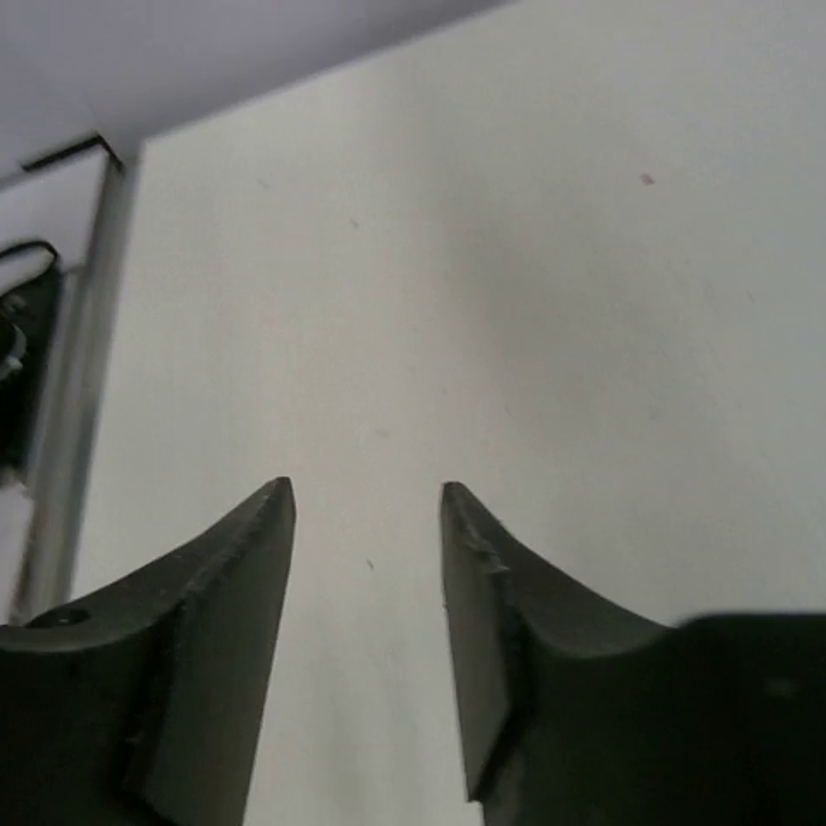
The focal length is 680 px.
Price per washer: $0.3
[request] Is the spot at x=76, y=396 further left than the gripper is? True or false?
[reply] true
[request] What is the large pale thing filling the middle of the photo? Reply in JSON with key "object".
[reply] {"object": "flat white surface"}
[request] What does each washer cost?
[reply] $0.3 per washer
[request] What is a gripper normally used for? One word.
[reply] Grasping
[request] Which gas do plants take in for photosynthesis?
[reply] Carbon dioxide
[request] How far does the hand have to reach forward to get level with the spot at x=76, y=396, in millimetres?
[reply] 252
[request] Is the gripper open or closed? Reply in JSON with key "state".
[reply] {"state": "open"}
